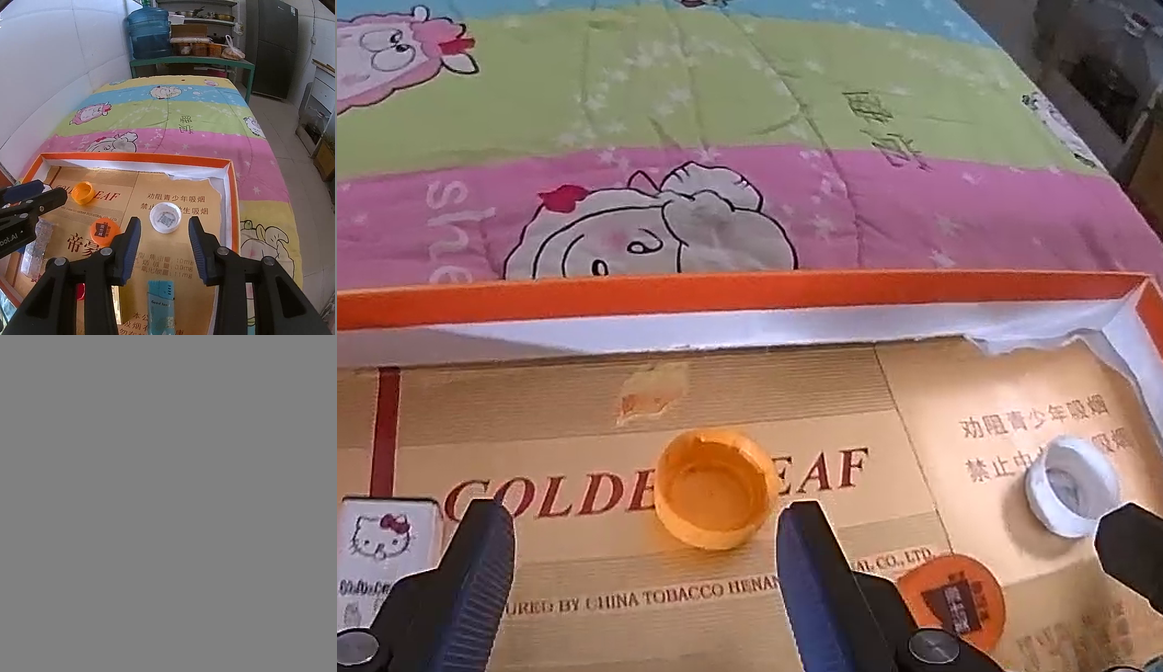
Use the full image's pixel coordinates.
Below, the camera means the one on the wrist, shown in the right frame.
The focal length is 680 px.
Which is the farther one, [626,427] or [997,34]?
[997,34]

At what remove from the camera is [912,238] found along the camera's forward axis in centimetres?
25.9

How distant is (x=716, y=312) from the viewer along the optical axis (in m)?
0.186

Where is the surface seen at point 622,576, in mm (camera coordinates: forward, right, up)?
(153, -29, -58)

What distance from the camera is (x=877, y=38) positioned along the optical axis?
37.0cm

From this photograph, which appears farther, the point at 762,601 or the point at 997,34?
the point at 997,34

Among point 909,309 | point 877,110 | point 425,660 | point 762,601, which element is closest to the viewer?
point 425,660

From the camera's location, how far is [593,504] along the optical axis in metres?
0.163

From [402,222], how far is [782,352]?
136 millimetres

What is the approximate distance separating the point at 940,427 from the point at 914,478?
22mm

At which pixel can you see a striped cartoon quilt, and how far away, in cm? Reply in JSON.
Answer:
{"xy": [642, 84], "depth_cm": 28.7}

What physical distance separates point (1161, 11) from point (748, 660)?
5.039 feet

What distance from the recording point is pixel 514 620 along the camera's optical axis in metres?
0.139

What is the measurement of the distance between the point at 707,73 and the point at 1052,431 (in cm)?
21.7

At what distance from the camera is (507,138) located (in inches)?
9.72

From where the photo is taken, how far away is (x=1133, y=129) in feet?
4.075

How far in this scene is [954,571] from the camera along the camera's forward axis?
155 mm

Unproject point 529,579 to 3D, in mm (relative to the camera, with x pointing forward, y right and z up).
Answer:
(147, -51, -58)
